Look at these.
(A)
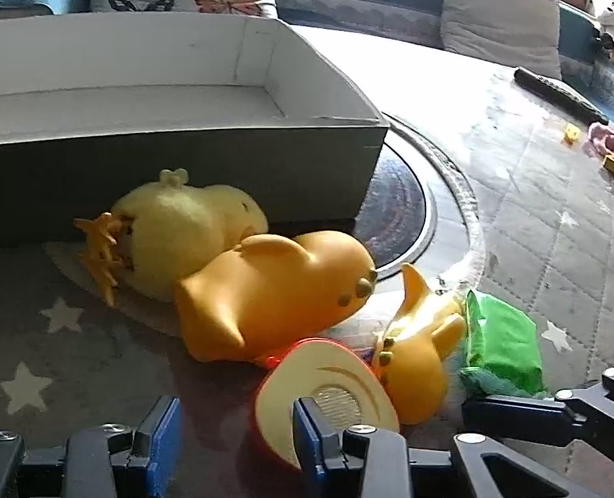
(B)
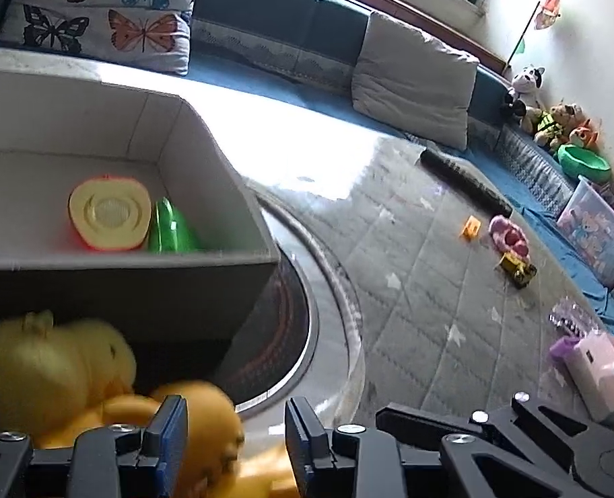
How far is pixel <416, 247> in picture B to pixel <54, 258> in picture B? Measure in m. 0.386 metres.
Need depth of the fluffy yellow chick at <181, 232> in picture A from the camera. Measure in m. 0.210 metres.
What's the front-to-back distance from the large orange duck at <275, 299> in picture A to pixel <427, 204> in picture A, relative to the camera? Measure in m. 0.163 metres.
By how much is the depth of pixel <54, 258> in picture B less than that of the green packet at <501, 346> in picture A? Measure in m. 0.031 metres.
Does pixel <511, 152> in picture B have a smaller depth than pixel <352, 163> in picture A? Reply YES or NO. NO.
